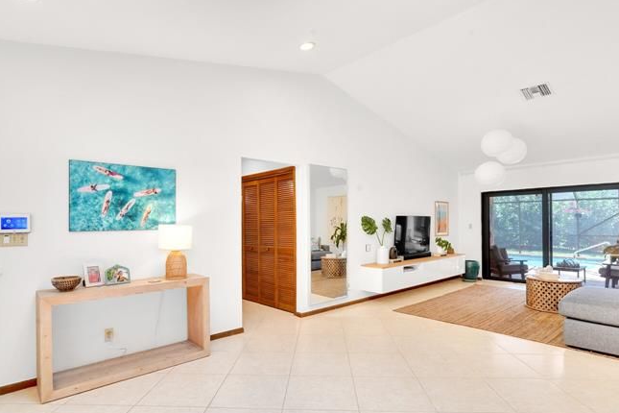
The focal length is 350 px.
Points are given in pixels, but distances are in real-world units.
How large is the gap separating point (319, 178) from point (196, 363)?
2920mm

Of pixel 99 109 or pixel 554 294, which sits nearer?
pixel 99 109

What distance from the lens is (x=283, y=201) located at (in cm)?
512

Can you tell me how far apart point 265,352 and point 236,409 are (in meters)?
1.13

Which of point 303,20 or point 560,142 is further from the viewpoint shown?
point 560,142

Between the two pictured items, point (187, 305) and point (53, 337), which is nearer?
point (53, 337)

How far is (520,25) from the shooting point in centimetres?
390

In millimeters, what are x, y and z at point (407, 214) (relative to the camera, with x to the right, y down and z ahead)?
(1865, 167, 6787)

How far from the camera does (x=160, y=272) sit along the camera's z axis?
11.5 feet

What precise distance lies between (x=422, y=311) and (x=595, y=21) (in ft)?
12.8

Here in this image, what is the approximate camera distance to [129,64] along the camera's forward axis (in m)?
3.42

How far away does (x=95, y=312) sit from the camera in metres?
3.10

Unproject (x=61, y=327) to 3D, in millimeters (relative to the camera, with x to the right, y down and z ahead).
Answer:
(-2097, 1022, 2918)

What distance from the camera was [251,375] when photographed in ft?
9.94

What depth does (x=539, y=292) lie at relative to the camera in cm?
518

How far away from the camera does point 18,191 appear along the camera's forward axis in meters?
2.80

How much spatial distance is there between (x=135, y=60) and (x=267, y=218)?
2734 mm

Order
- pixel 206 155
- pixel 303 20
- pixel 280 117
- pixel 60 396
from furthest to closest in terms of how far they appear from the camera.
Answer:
1. pixel 280 117
2. pixel 206 155
3. pixel 303 20
4. pixel 60 396

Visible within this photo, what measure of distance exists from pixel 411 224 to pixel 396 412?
4457 mm

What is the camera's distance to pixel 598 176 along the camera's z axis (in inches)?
258

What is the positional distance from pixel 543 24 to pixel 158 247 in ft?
15.1

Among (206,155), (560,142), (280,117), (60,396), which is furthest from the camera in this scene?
(560,142)

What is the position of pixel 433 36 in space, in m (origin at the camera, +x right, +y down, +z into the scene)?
(1.44, -1.96, 4.23)
